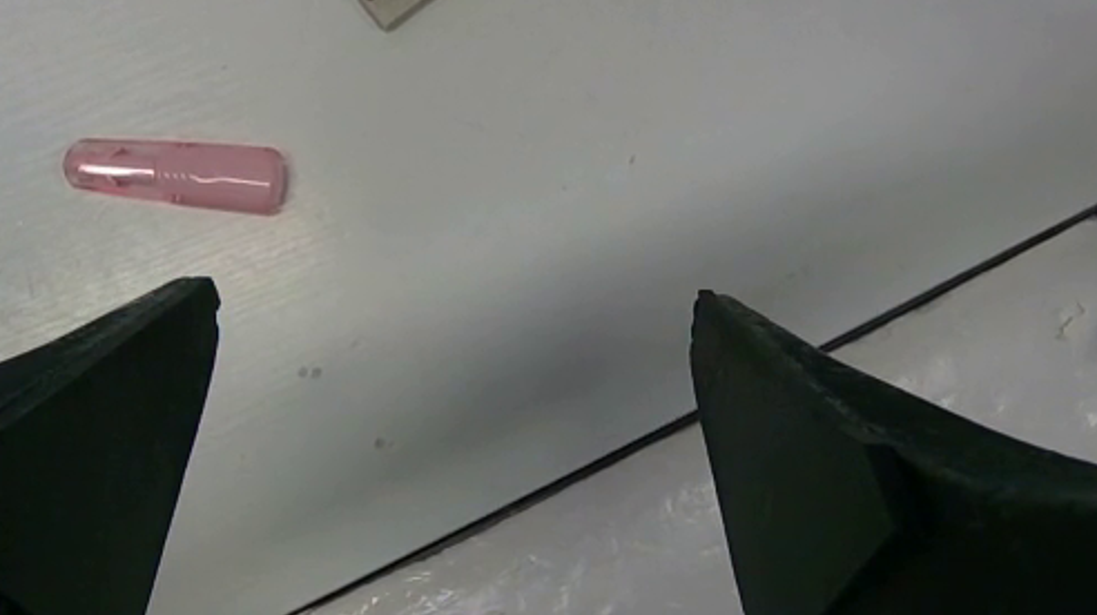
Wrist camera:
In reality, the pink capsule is 24 mm wide.
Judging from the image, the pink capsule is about 86 mm long.
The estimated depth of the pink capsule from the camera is 348 mm.
